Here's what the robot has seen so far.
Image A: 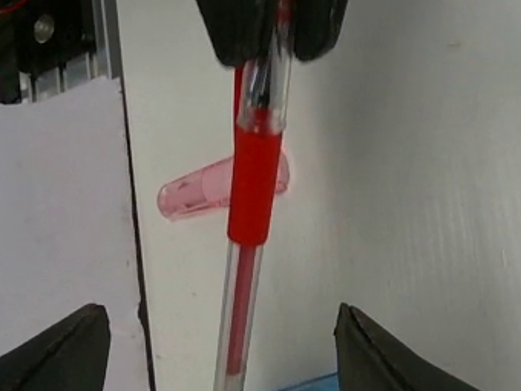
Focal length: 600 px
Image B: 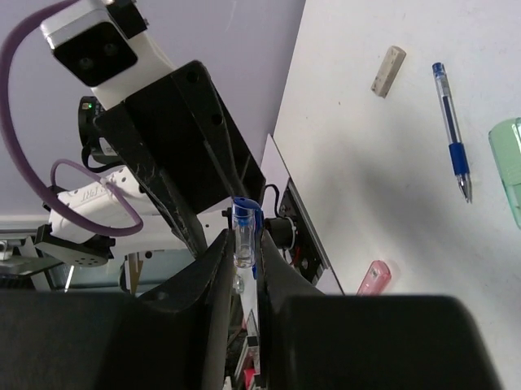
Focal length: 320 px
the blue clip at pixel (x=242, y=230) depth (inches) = 5.3
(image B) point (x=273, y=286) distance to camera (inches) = 3.2
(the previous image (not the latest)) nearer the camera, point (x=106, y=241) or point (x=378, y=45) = point (x=378, y=45)
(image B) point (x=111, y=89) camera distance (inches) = 8.8
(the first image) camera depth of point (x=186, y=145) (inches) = 14.3
